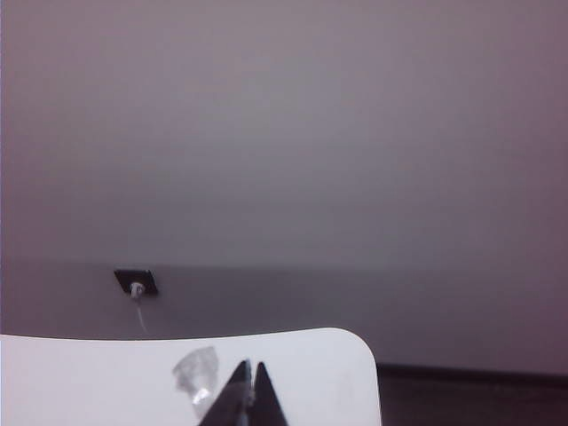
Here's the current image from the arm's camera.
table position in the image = (x=90, y=374)
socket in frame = yes
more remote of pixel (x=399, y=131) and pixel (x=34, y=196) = pixel (x=34, y=196)
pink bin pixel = not visible
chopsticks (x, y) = not found
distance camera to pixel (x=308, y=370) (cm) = 46
